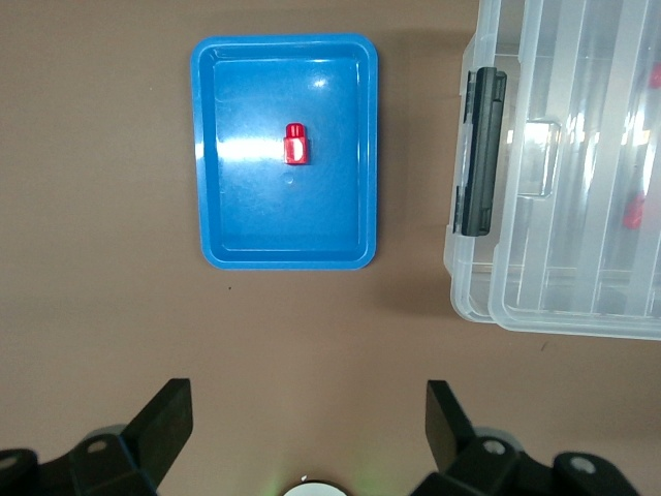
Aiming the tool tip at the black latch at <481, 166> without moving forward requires 17.1 cm to the right and 13.1 cm up.
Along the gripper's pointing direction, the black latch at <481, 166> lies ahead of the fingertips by 28.4 cm.
